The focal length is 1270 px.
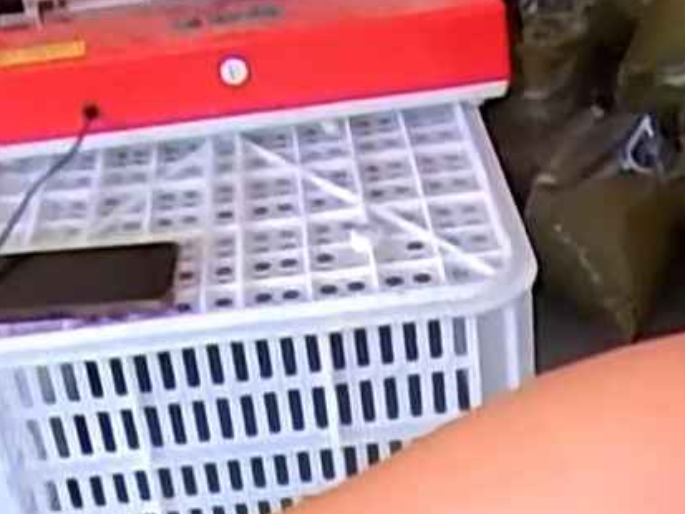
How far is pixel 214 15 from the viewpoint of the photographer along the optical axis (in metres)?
1.06

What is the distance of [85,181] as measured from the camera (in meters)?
1.01

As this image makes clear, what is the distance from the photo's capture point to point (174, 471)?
2.858 feet

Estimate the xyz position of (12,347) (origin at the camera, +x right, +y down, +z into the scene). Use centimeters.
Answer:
(-21.3, 5.8, 81.4)

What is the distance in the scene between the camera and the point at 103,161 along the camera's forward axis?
102.7cm

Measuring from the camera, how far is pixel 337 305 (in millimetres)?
815

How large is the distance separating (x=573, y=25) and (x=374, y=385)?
810 mm

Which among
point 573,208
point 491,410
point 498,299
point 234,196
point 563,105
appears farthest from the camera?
point 563,105

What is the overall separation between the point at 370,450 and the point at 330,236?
154mm

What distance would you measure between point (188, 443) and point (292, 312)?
12.6cm

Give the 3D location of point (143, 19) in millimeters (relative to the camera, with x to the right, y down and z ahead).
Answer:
(-163, -195, 1033)

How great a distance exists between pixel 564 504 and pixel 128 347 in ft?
1.66

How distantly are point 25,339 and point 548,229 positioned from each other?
0.63 metres

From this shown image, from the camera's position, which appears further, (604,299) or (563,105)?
(563,105)

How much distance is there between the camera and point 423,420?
2.829 feet

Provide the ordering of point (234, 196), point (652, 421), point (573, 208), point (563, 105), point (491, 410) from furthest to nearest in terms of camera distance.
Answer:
point (563, 105) → point (573, 208) → point (234, 196) → point (491, 410) → point (652, 421)

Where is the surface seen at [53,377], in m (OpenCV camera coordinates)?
(-0.187, 0.078, 0.818)

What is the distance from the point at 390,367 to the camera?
0.83 m

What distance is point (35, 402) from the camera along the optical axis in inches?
32.52

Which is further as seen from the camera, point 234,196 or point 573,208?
point 573,208

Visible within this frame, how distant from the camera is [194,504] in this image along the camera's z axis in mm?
889

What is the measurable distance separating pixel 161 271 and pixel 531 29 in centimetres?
70.5

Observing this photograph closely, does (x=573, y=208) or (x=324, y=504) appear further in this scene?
(x=573, y=208)
